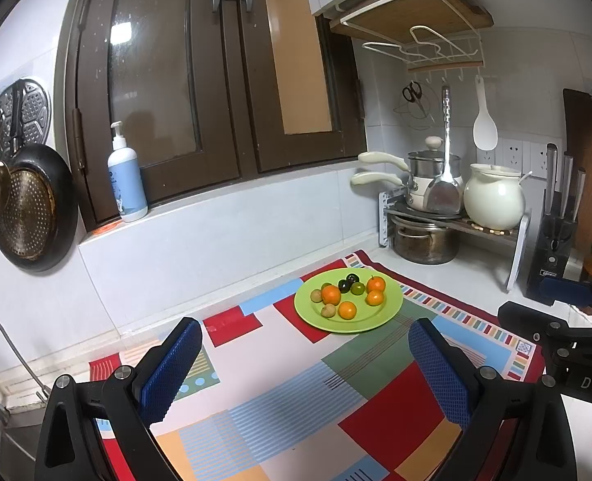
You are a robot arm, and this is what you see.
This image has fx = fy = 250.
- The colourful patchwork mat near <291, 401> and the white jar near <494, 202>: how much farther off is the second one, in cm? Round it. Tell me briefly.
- Approximately 9 centimetres.
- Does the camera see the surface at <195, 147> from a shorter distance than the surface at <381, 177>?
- Yes.
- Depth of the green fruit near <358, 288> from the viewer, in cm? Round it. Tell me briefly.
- Looks like 51 centimetres.
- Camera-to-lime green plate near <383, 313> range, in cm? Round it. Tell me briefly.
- 44 centimetres.
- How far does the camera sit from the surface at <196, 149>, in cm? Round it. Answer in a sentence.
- The depth is 49 centimetres.
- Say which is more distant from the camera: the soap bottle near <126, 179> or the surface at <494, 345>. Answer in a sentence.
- The soap bottle near <126, 179> is further away.
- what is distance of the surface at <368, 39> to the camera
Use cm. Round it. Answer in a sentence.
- It's about 50 centimetres away.
